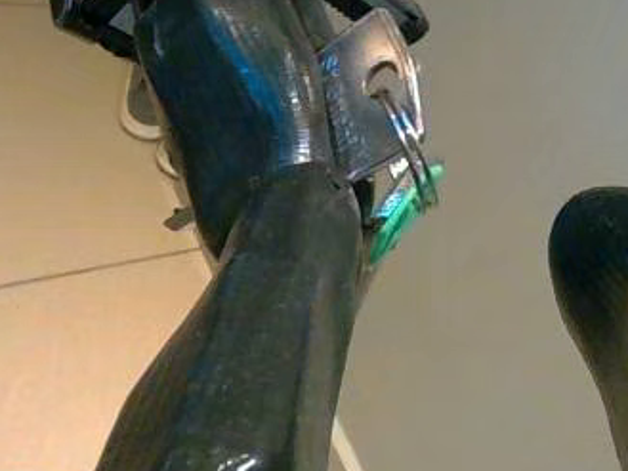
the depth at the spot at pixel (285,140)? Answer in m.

0.116 meters

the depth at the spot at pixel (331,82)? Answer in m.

0.124 meters

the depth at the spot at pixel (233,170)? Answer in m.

0.119 meters

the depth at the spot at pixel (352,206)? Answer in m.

0.100 meters

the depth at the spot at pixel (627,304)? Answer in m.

0.079 meters

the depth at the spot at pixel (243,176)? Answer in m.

0.118 meters

